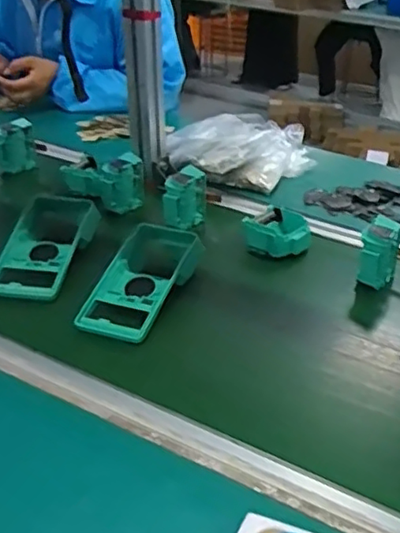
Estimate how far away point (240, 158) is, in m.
1.00
